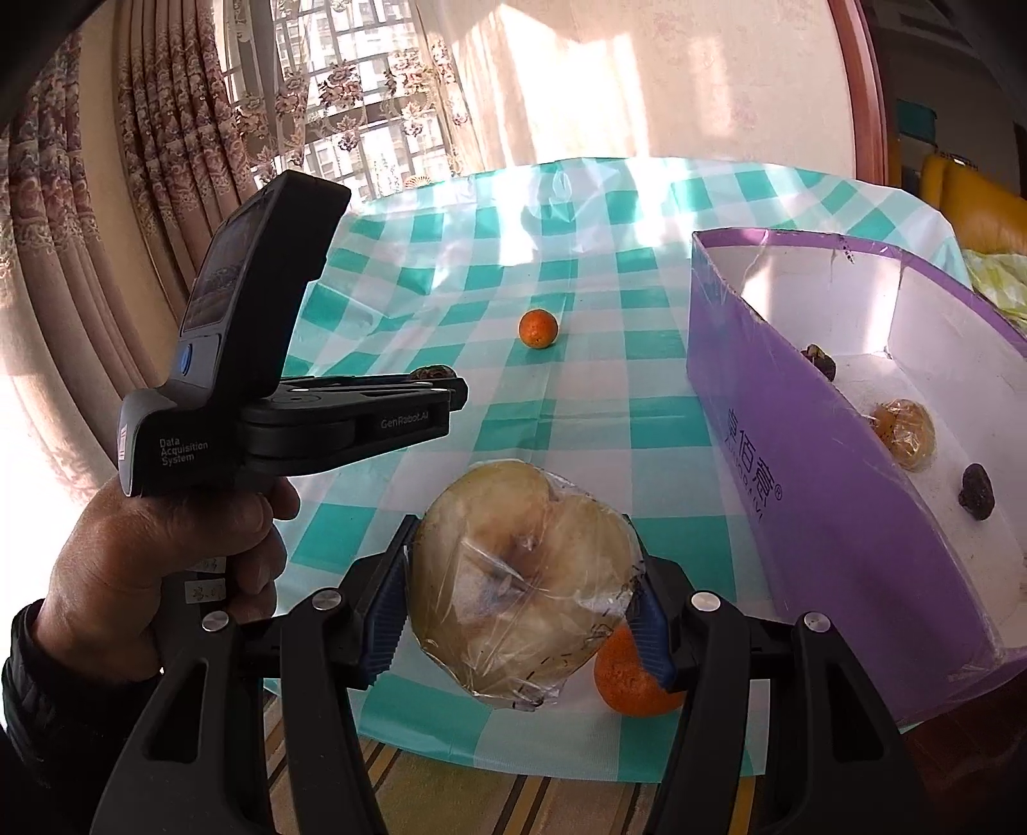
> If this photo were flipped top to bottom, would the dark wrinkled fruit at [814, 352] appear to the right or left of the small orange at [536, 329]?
Right
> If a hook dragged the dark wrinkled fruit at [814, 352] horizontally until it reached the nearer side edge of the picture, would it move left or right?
Right
